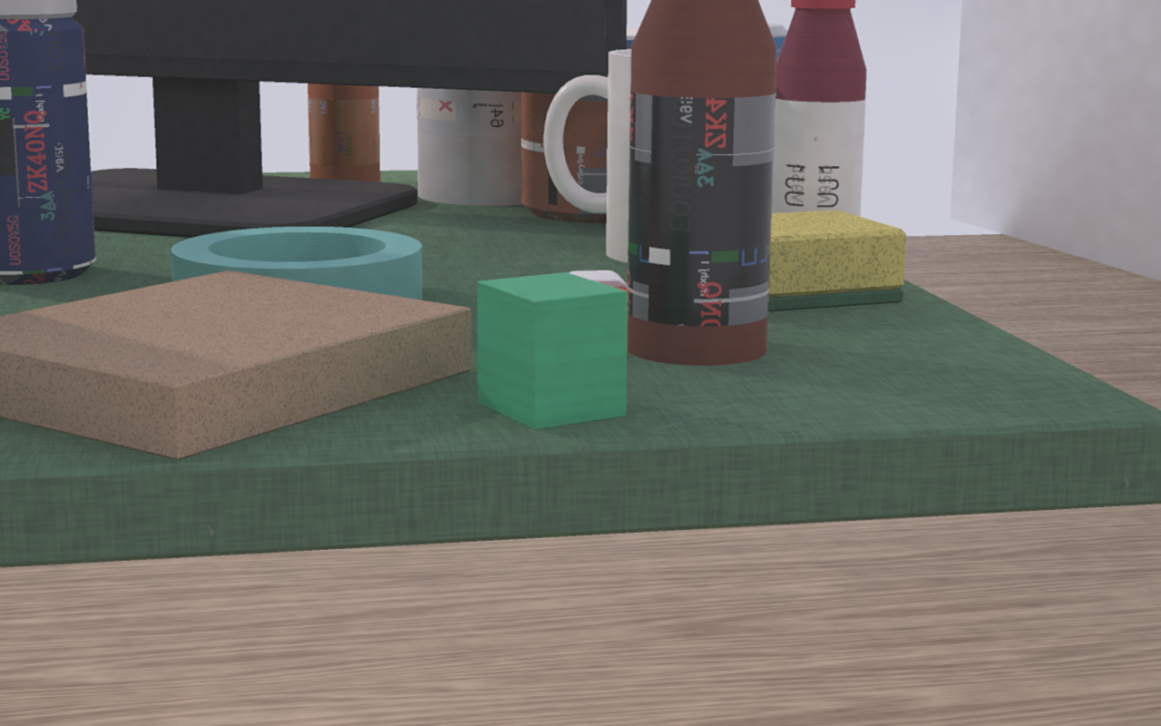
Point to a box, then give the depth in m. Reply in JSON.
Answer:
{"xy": [219, 359], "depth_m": 0.581}

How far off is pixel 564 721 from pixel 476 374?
63.18 inches

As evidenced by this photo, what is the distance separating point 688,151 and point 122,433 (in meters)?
0.228

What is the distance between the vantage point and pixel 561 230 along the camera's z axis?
0.986 m

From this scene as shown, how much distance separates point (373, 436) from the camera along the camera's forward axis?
1.912ft

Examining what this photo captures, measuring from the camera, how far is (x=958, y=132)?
237.67 inches

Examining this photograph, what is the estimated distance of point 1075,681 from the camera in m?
2.341

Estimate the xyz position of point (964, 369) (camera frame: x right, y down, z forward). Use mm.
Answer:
(143, 3, 679)

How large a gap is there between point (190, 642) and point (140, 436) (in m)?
1.951

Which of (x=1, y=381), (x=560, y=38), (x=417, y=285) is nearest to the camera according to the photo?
(x=1, y=381)

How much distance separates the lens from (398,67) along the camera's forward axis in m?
0.977

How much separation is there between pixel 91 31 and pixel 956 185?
5.277 metres

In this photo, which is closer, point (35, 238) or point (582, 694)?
point (35, 238)

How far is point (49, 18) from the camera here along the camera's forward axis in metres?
0.805

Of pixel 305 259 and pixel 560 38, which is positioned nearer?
pixel 305 259

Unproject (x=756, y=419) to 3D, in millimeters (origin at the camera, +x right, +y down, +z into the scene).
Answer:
(59, 19, 607)

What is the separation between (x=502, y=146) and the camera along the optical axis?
1063mm

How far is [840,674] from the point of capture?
7.733ft
